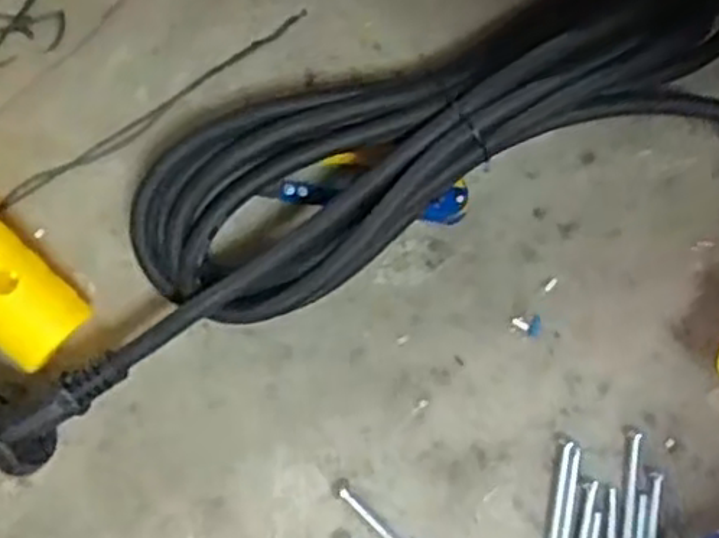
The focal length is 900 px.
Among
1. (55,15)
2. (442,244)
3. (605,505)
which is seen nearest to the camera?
(605,505)

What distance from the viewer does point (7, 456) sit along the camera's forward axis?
294 millimetres

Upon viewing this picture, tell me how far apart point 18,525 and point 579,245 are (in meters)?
0.219

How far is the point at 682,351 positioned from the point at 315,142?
147mm

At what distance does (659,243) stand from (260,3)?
177 mm

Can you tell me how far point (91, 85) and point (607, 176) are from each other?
0.198 metres

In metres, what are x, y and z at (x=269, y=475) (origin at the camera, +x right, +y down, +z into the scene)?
(-0.031, 0.072, 0.315)

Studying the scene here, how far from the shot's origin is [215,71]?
0.352 meters

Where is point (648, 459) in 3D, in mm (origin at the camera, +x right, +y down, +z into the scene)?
(99, 65, 303)

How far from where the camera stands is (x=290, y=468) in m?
0.315

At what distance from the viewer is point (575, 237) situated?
32.3cm

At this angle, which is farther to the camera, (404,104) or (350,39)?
(350,39)

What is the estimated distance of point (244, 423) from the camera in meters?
0.320

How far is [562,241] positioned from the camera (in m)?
0.323

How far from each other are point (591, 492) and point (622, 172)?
0.385ft

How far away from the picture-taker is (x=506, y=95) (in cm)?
29.4

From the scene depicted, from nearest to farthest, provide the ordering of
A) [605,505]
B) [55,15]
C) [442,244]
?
[605,505], [442,244], [55,15]

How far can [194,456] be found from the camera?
31.7cm

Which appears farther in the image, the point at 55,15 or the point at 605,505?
the point at 55,15

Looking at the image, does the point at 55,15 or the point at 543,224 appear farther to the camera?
the point at 55,15

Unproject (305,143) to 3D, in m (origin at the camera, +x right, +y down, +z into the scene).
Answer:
(-0.018, -0.042, 0.306)

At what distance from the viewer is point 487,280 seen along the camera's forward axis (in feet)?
1.059

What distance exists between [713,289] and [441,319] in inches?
3.85
